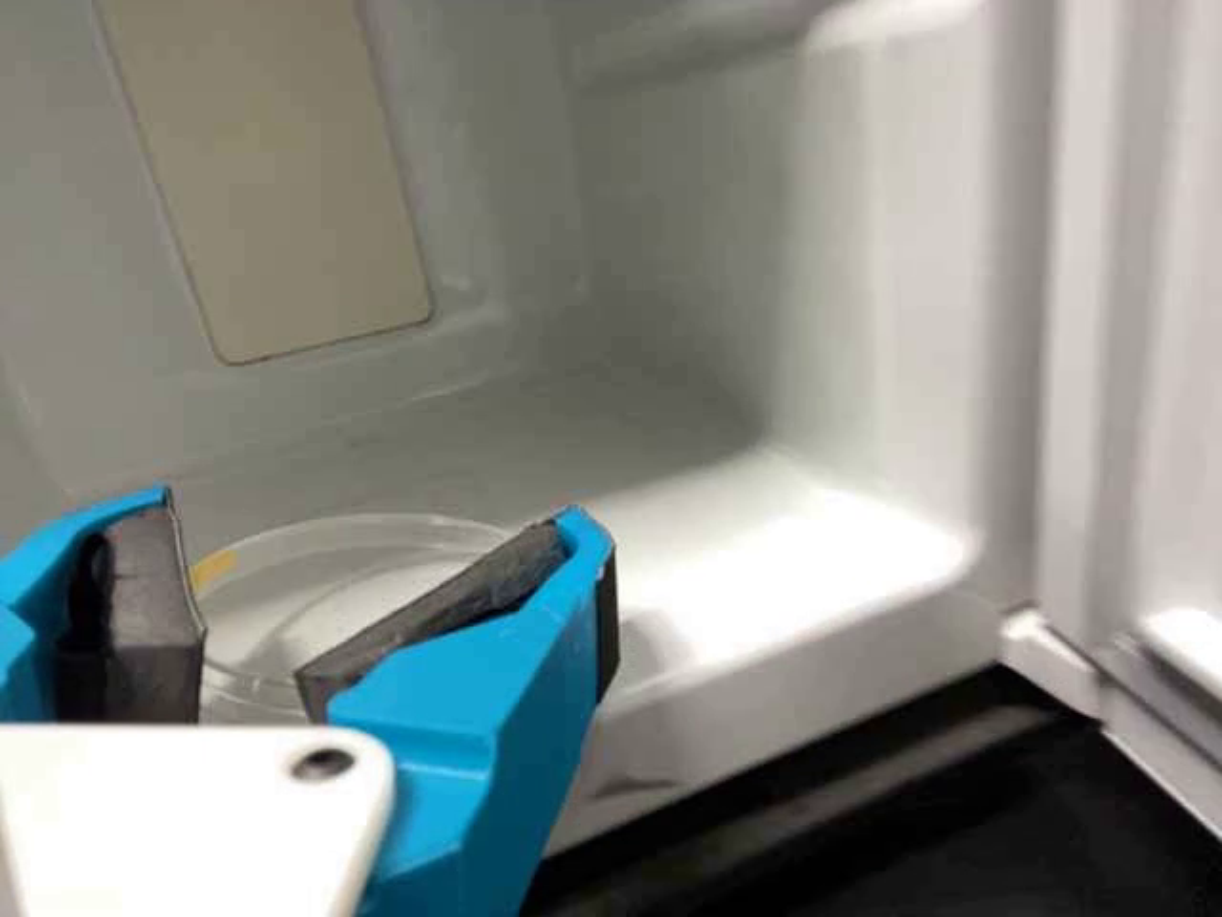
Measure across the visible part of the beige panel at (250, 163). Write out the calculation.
Real size ~ 10.6 cm
Opposite edges: (153, 187), (389, 131)
Size in pixels = sqrt((389 - 153)**2 + (187 - 131)**2) = 243 px
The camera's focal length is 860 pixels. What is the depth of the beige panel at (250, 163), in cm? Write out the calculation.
Depth = focal length * real size / size in pixels = 860 * 10.6 / 243 = 37.5 cm
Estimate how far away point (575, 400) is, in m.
0.42
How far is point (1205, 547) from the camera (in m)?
0.17
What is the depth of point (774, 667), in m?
0.22
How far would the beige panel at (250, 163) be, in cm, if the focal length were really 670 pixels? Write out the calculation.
Depth = focal length * real size / size in pixels = 670 * 10.6 / 243 = 29.2 cm
